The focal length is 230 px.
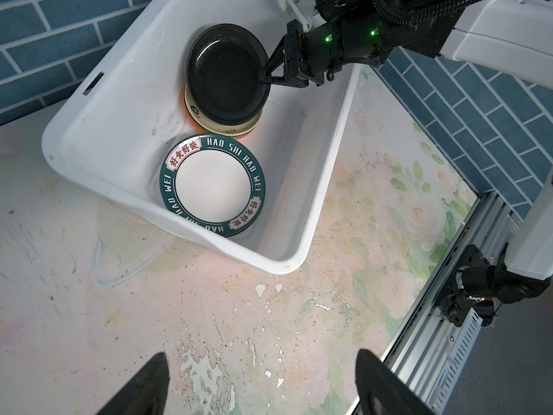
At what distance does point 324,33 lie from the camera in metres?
0.342

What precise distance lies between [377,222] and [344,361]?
0.278 metres

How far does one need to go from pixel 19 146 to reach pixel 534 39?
2.136 feet

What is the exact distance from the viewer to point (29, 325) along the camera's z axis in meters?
0.280

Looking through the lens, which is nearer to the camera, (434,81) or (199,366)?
(199,366)

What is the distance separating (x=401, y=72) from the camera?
0.719m

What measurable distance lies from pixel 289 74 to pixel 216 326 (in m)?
0.377

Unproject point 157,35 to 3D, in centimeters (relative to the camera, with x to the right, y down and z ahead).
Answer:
(-16.7, -22.1, 33.1)

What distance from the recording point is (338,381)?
1.303ft

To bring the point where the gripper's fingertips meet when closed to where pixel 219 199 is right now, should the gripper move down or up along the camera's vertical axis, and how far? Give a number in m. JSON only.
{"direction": "up", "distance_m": 0.069}

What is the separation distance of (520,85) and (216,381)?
836 mm

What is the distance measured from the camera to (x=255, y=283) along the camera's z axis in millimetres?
399

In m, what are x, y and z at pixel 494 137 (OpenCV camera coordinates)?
(0.555, -0.163, 0.652)

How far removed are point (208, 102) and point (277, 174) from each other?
17.5 centimetres

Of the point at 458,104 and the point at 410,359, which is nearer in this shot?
the point at 410,359

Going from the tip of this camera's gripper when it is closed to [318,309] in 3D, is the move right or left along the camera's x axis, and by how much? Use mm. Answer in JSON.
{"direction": "right", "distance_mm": 84}

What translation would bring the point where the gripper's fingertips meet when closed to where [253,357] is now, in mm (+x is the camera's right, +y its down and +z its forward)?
(-32, 171, 271)

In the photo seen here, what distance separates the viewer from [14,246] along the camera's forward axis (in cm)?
30.1

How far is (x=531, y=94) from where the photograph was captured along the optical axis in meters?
0.573

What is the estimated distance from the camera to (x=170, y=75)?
1.316 ft

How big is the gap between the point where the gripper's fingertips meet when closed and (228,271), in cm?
31.3

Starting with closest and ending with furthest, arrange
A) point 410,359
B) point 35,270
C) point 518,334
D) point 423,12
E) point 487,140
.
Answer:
point 423,12 → point 35,270 → point 410,359 → point 518,334 → point 487,140

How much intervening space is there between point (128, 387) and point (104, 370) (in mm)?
332

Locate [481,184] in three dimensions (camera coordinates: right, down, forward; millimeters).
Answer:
(593, -57, 726)

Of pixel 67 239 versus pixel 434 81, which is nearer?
pixel 67 239

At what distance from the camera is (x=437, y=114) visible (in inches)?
28.09

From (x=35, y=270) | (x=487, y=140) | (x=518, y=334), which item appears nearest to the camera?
(x=35, y=270)
